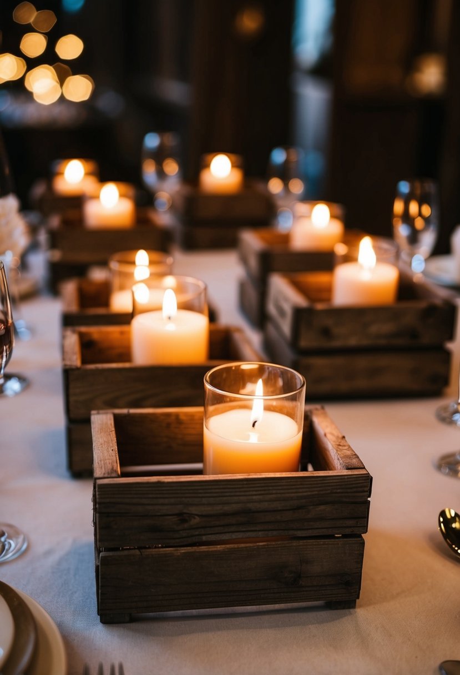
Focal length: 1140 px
From the lens, the wooden crate at pixel x=221, y=520 is about 80.9 cm away.
The pillar candle at pixel x=169, y=335 measures 7.0 cm across.
Between the pillar candle at pixel x=169, y=335 and the candle at pixel x=251, y=440, the greater distance from the camera belongs to the pillar candle.
The wooden crate at pixel x=221, y=520 is approximately 19.5 cm in width.
Checking the glass votive holder at pixel x=253, y=418 against the wine glass at pixel x=415, y=221, the one with less depth is the glass votive holder.
